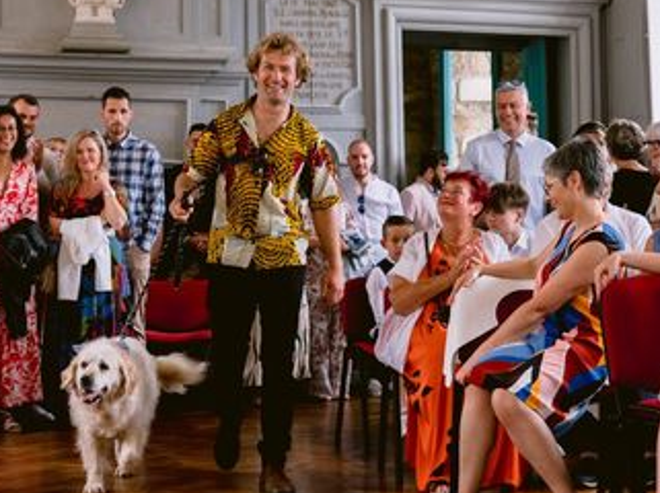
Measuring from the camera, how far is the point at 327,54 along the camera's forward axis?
880 cm

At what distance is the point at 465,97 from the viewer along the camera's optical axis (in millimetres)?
12491

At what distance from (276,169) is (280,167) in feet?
0.05

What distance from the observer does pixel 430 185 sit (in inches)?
311

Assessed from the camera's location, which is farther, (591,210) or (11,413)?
(11,413)

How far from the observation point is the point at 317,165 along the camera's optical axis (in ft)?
13.8

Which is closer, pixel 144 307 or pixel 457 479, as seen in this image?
pixel 457 479

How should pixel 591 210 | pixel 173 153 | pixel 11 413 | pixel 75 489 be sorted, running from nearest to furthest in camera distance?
pixel 591 210 → pixel 75 489 → pixel 11 413 → pixel 173 153

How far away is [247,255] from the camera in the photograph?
4.11m

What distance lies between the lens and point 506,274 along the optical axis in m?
3.80

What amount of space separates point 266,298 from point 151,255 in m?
2.63

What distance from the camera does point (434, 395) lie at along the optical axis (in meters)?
4.33

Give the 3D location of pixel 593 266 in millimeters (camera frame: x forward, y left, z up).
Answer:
(3391, -717, -52)

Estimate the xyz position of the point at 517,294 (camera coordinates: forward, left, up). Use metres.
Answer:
(3.88, -0.58, -0.15)

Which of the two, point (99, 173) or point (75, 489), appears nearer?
point (75, 489)

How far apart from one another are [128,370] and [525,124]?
10.9 ft

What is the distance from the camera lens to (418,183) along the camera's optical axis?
7.98m

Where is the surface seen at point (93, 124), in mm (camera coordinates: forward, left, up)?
(8119, 1558, 807)

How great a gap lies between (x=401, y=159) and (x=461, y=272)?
4952 millimetres

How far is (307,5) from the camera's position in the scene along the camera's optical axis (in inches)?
345

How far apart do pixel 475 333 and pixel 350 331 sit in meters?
1.16

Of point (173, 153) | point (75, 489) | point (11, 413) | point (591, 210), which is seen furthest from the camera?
point (173, 153)

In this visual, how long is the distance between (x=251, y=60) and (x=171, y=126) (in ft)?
13.8
